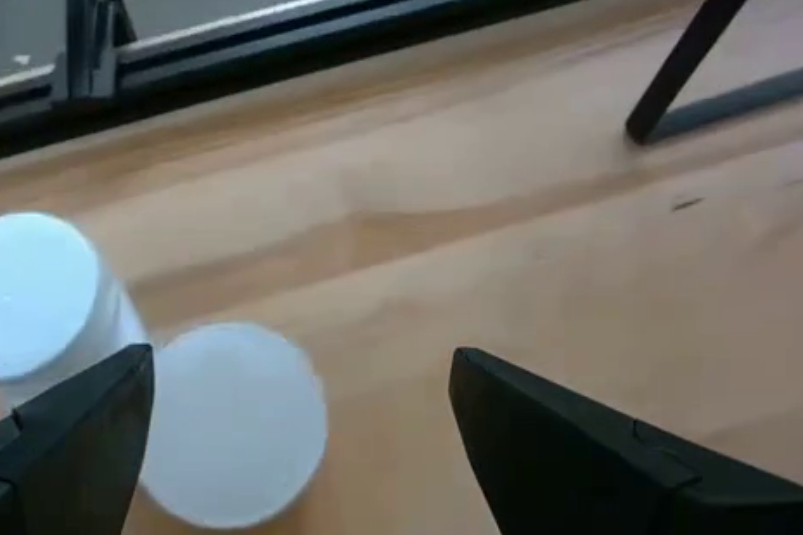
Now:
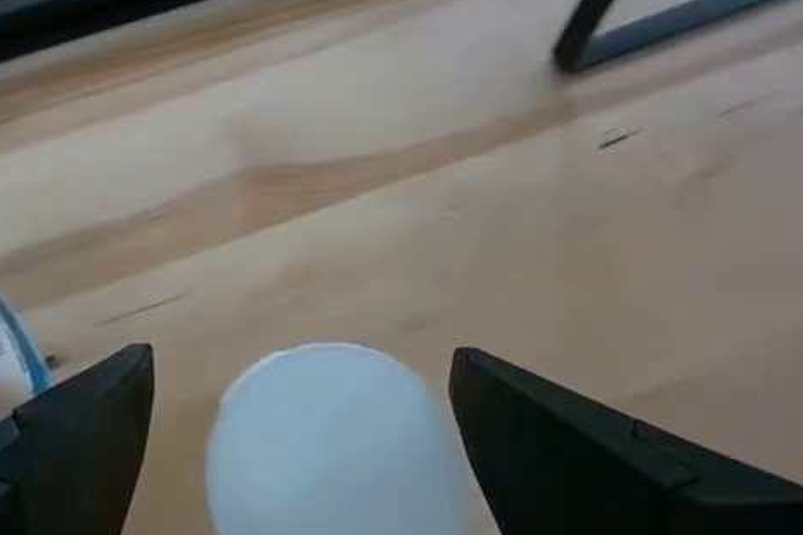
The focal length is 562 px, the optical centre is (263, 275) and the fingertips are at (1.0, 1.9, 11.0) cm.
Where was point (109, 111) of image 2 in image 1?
[237, 162]
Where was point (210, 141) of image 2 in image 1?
[321, 190]
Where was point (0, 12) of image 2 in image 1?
[153, 78]
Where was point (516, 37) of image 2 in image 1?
[594, 110]
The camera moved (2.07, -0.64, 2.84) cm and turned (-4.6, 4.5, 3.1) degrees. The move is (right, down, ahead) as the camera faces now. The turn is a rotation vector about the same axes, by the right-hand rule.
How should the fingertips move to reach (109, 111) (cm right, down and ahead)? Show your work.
Same point in image 1: (237, 162)
Lens distortion: small
With the camera's turn undone = (237, 162) rotated by (4.6, -4.5, -3.1) degrees = (184, 116)
Parallax in x = 184 - 109 = 75 px
Pixels from centre = 184 - 263 = -79 px
Depth = (focal length * move right - pixels from centre * move ahead) / parallax = (562 * 2.07 - (-79) * 2.84) / 75 = (1163.34 - (-224.36)) / 75 = 1387.7 / 75 = 18.5 cm
Right of the camera = (x - centre x) * depth / focal length = (109 - 263) * 18.5 / 562 = -5.1 cm
Down from the camera = (y - centre y) * depth / focal length = (111 - 275) * 18.5 / 562 = -5.4 cm
From the fingertips = (right, down, depth) - fingertips = (-5.1, -5.4, 18.5) - (1.0, 1.9, 11.0) = (-6.1, -7.3, 7.5) cm
Is that point where the fingertips would close? no
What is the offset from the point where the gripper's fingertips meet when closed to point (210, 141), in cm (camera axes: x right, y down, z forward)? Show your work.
Same point in image 1: (321, 190)
Lens distortion: small
With the camera's turn undone = (321, 190) rotated by (4.6, -4.5, -3.1) degrees = (271, 142)
Parallax in x = 271 - 210 = 61 px
Pixels from centre = 271 - 263 = 8 px
Depth = (focal length * move right - pixels from centre * move ahead) / parallax = (562 * 2.07 - 8 * 2.84) / 61 = (1163.34 - 22.72) / 61 = 1140.62 / 61 = 18.7 cm
Right of the camera = (x - centre x) * depth / focal length = (210 - 263) * 18.7 / 562 = -1.8 cm
Down from the camera = (y - centre y) * depth / focal length = (141 - 275) * 18.7 / 562 = -4.5 cm
From the fingertips = (right, down, depth) - fingertips = (-1.8, -4.5, 18.7) - (1.0, 1.9, 11.0) = (-2.8, -6.4, 7.7) cm
Is that point where the fingertips would close? no
